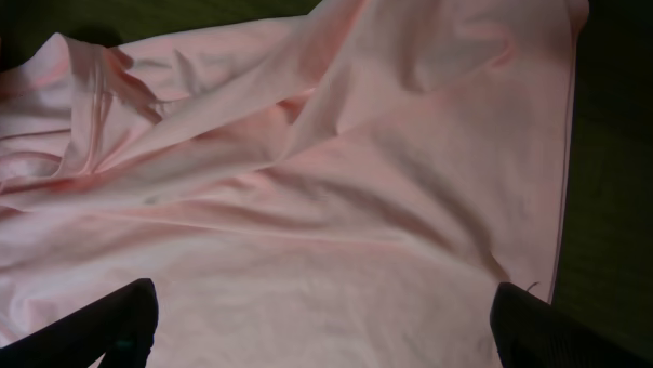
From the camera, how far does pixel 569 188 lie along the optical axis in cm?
20.0

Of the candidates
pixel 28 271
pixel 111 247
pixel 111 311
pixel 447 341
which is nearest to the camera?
pixel 111 311

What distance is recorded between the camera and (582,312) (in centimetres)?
20.5

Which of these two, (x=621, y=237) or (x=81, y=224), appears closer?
(x=621, y=237)

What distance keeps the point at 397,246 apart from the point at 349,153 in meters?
0.068

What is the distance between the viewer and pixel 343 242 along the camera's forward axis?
0.240 metres

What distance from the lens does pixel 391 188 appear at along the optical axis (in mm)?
227

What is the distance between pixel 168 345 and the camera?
11.43 inches

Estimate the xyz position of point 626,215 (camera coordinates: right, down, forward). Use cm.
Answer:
(16.6, 1.8, 19.4)

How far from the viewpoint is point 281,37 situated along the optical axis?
23.6cm

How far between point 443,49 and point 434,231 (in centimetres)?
11.2

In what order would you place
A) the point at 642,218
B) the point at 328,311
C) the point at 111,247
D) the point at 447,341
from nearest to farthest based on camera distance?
the point at 642,218 < the point at 447,341 < the point at 328,311 < the point at 111,247

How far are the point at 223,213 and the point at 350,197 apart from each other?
0.323 feet

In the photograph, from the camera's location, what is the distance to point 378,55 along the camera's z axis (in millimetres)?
220

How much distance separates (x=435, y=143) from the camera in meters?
0.217

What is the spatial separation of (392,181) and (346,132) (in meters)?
0.044

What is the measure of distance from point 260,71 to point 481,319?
21.9 centimetres

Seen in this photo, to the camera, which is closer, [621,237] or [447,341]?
[621,237]

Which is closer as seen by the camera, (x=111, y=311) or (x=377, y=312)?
(x=111, y=311)

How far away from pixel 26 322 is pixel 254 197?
0.278 metres

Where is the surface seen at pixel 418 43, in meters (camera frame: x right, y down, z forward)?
(0.057, -0.086, 0.213)

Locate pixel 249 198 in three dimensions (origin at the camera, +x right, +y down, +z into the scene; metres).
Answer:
(-0.056, 0.011, 0.256)

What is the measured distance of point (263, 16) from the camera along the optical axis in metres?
0.238
